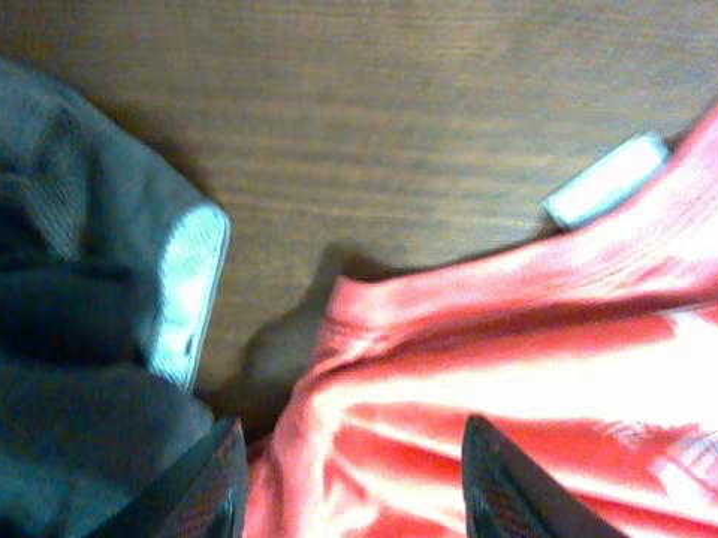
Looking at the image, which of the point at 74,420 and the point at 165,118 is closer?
the point at 74,420

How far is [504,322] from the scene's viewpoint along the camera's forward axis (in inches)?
6.58

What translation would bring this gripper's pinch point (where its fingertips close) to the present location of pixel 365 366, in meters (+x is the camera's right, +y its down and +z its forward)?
(0.003, 0.000, 0.074)

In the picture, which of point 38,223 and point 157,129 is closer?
point 38,223

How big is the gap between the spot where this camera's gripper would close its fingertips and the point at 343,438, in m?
0.086

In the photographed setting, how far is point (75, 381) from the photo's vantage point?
3.57 inches

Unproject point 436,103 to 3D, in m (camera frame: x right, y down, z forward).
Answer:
(0.024, -0.051, 0.151)

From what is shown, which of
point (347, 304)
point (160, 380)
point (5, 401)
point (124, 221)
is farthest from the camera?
point (347, 304)

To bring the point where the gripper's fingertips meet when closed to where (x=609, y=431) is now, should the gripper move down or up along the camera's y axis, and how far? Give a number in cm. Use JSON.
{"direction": "down", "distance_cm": 2.4}

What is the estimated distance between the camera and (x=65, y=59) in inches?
5.89

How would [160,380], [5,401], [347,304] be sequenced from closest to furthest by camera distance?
1. [5,401]
2. [160,380]
3. [347,304]

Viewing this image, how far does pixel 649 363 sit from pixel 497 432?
0.108 meters

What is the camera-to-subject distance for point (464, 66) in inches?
5.79

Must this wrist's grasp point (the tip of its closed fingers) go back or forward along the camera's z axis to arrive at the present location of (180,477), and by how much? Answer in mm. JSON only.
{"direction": "back", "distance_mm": 26}

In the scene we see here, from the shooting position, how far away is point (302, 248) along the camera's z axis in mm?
166

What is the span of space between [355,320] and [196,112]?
0.277 ft

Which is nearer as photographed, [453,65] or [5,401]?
[5,401]

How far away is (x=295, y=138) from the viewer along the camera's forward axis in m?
0.155

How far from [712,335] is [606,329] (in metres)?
0.035

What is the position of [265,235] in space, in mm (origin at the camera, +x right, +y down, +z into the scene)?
(-32, -11, 165)

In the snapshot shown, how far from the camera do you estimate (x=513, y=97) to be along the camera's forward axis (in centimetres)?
14.9

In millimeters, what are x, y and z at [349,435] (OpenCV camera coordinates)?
(-4, 61, 177)

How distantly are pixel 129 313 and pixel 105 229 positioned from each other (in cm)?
4.7

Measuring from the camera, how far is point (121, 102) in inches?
6.02

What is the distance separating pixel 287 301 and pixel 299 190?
0.129 feet

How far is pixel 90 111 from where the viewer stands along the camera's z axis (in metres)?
0.144

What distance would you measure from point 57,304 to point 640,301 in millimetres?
168
